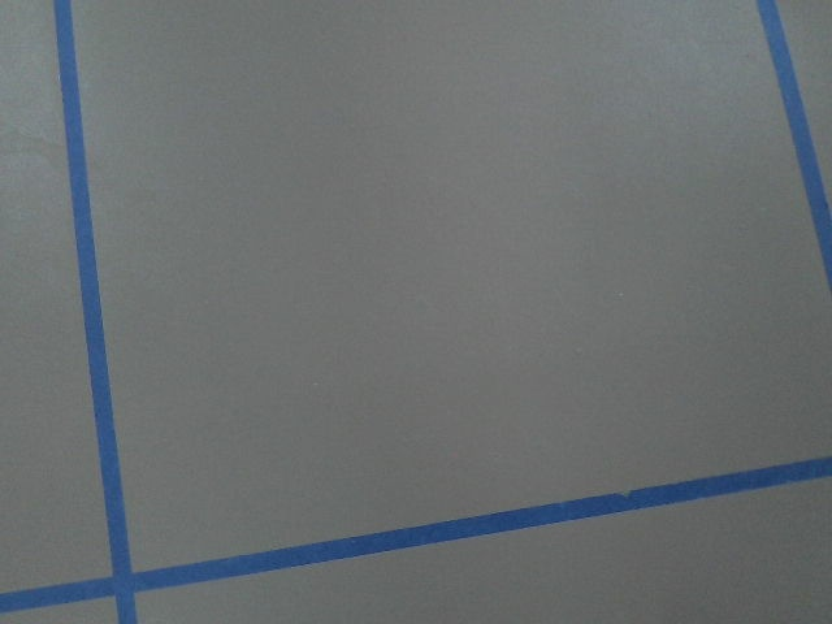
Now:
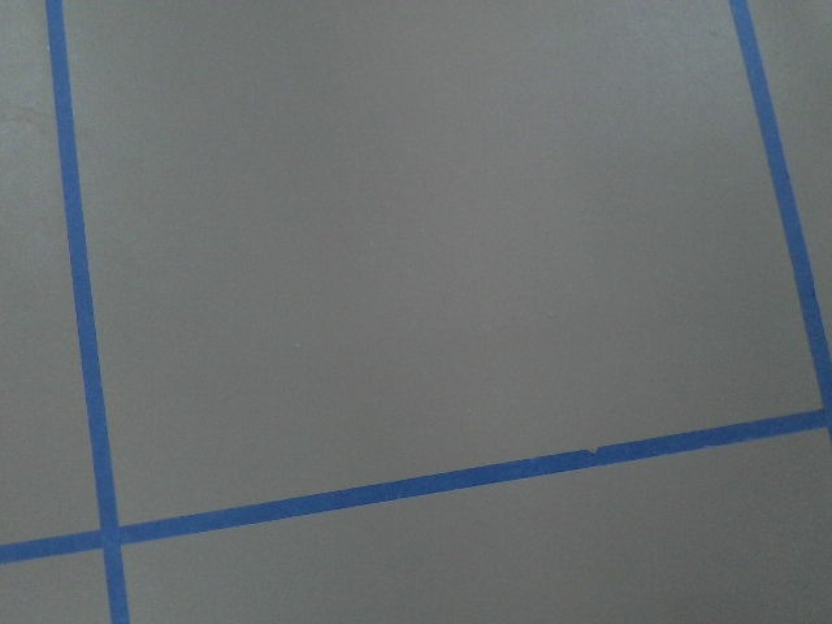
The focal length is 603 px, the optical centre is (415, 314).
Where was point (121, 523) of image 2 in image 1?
[134, 570]
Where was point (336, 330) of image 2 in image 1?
[355, 368]
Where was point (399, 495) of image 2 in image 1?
[423, 541]
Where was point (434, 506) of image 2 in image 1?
[459, 552]
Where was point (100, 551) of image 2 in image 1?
[113, 599]
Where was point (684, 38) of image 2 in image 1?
[716, 61]
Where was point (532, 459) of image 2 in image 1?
[561, 503]
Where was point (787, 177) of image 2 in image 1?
[825, 206]
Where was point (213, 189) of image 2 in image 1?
[228, 221]
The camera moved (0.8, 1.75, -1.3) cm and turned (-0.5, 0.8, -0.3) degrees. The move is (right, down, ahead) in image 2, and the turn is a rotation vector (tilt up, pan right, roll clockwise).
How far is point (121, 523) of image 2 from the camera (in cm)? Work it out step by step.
In image 1: (134, 570)
Lens distortion: small
With the camera's turn undone = (134, 570) rotated by (0.5, -0.8, 0.3) degrees = (123, 564)
Parallax in y = 564 - 523 = 41 px
Pixels from centre = 564 - 314 = 250 px
Depth = (focal length * move down - pixels from centre * move ahead) / parallax = (603 * 1.75 - 250 * (-1.3)) / 41 = (1055.25 - (-325)) / 41 = 1380.25 / 41 = 33.7 cm
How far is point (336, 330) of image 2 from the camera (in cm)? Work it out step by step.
In image 1: (355, 368)
Lens distortion: small
With the camera's turn undone = (355, 368) rotated by (0.5, -0.8, 0.3) degrees = (346, 362)
Parallax in y = 362 - 330 = 32 px
Pixels from centre = 362 - 314 = 48 px
Depth = (focal length * move down - pixels from centre * move ahead) / parallax = (603 * 1.75 - 48 * (-1.3)) / 32 = (1055.25 - (-62.4)) / 32 = 1117.65 / 32 = 34.9 cm
